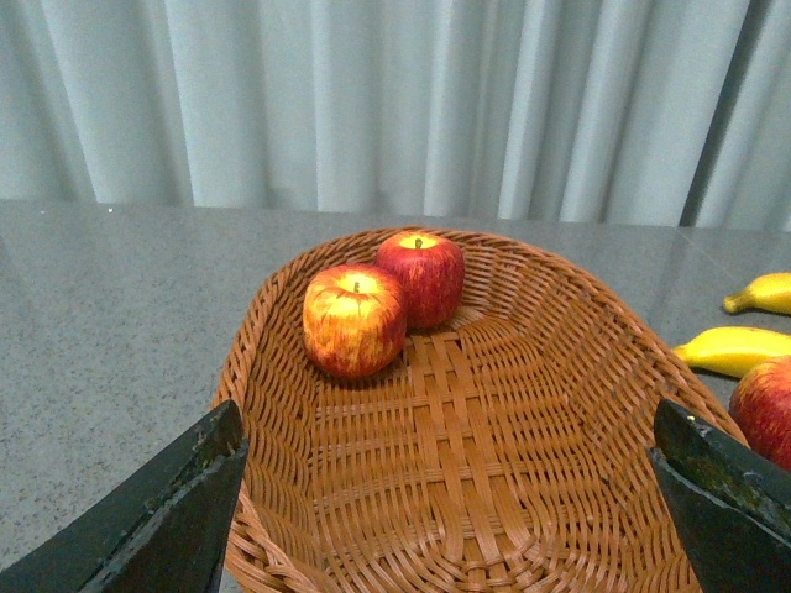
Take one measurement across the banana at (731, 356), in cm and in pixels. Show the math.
Actual size ≈ 3.7 cm
Edge pixels: (731, 326), (731, 376)
Size in pixels = 376 − 326 = 50 px
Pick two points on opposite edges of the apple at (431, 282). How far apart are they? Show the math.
Actual size ≈ 7.4 cm
Edge pixels: (404, 231), (450, 317)
Size in pixels = √((450 − 404)² + (317 − 231)²) = 98 px
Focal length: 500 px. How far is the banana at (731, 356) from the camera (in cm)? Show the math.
Depth = focal length × actual size / size in pixels = 500 × 3.7 / 50 = 37.0 cm
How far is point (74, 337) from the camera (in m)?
0.384
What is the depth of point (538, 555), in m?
0.223
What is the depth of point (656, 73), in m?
0.591
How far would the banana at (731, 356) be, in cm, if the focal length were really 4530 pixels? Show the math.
Depth = focal length × actual size / size in pixels = 4530 × 3.7 / 50 = 335.2 cm
